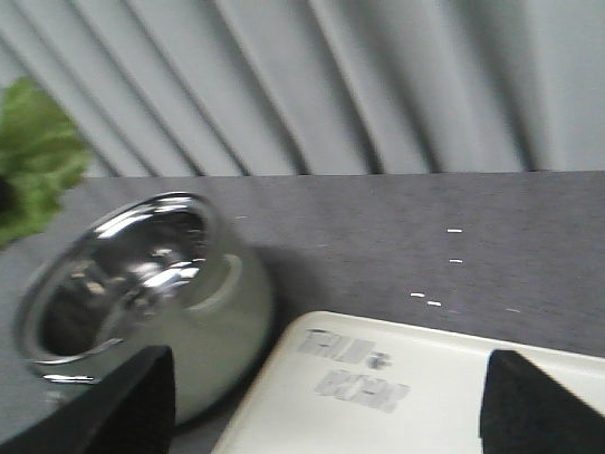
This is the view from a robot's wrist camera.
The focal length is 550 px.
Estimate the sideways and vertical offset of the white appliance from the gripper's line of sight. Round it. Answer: 2 cm to the right, 24 cm down
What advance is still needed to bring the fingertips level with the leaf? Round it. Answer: 28 cm
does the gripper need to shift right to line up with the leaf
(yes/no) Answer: no
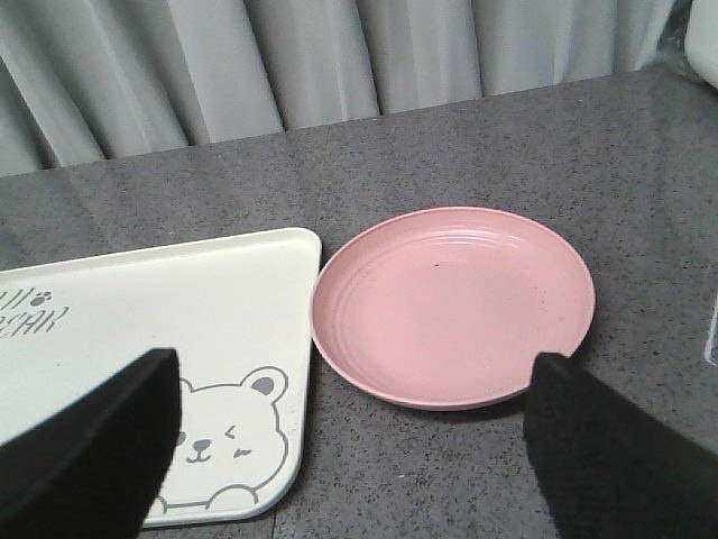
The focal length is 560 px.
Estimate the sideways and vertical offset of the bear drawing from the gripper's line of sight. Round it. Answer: 8 cm to the left, 17 cm down
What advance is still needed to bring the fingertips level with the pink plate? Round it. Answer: 27 cm
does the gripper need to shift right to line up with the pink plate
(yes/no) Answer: yes
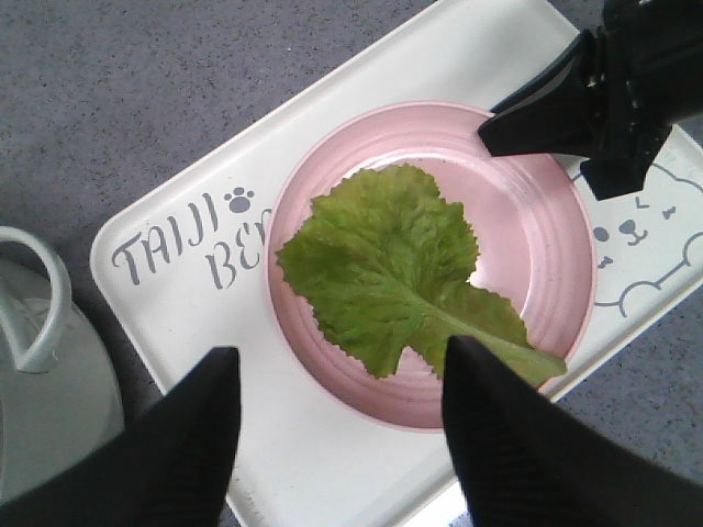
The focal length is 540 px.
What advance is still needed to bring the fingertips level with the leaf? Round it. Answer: 22 cm
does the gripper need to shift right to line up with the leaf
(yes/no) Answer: yes
